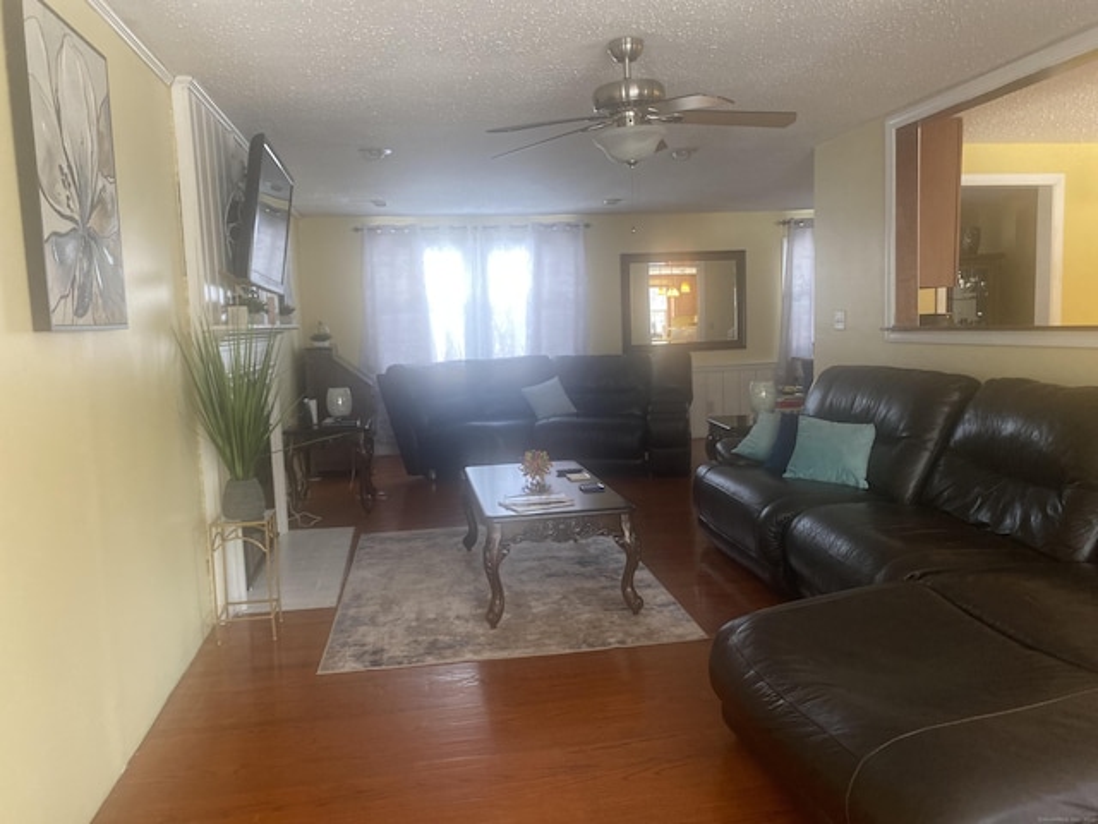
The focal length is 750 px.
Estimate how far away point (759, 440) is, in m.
4.113
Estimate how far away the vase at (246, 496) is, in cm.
310.7
